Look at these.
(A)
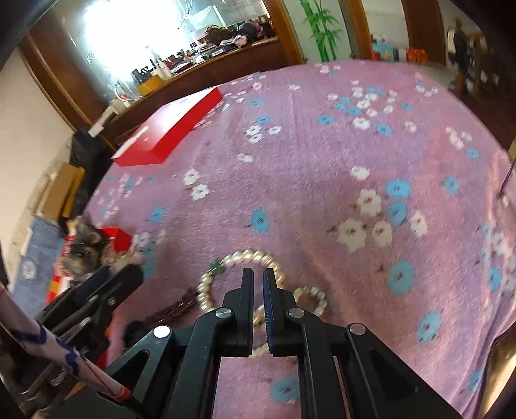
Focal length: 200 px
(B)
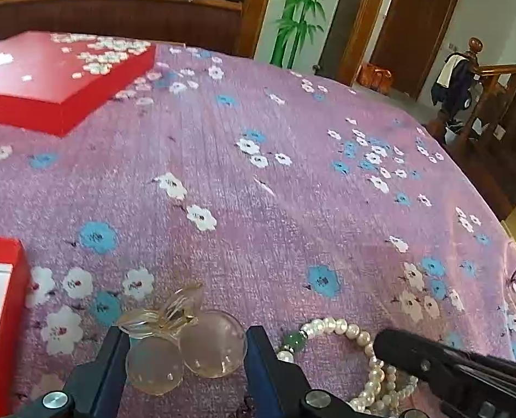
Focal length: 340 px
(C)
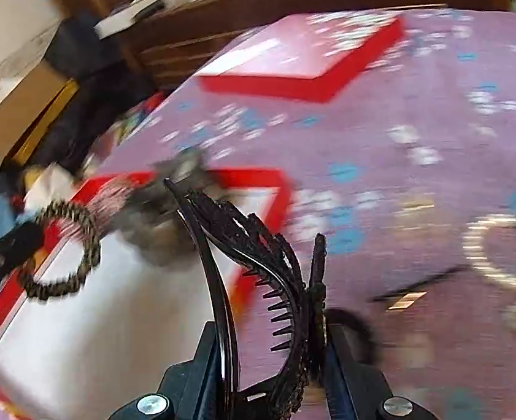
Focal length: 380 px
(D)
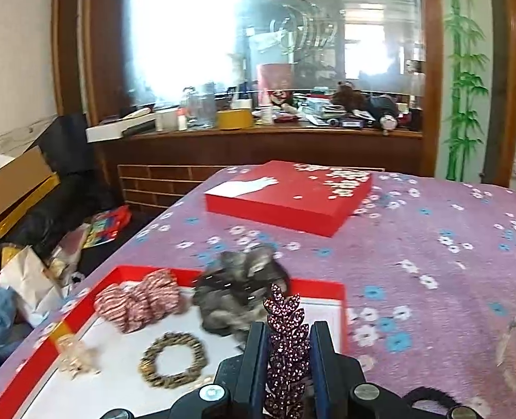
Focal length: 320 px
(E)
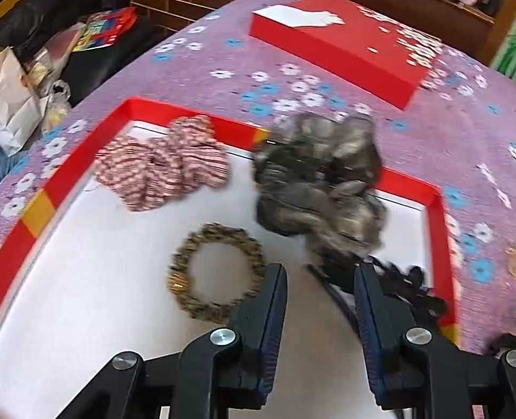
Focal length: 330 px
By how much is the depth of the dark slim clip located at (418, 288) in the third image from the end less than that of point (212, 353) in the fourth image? 33 mm.
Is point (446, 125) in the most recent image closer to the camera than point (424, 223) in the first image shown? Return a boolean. False
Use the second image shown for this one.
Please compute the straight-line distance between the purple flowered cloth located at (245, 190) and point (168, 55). 333 mm.
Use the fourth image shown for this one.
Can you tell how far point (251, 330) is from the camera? 109 mm.
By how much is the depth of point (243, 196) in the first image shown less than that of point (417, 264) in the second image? 76 mm.
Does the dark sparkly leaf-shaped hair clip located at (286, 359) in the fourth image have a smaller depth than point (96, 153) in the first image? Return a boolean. True
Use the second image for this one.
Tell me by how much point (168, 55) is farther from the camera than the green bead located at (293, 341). 299 mm.
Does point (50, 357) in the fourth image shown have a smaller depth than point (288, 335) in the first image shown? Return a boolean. False
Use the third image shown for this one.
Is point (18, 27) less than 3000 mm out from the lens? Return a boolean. True
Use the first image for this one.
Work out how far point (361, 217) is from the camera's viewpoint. 146 mm.
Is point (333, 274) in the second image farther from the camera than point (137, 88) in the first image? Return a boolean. False
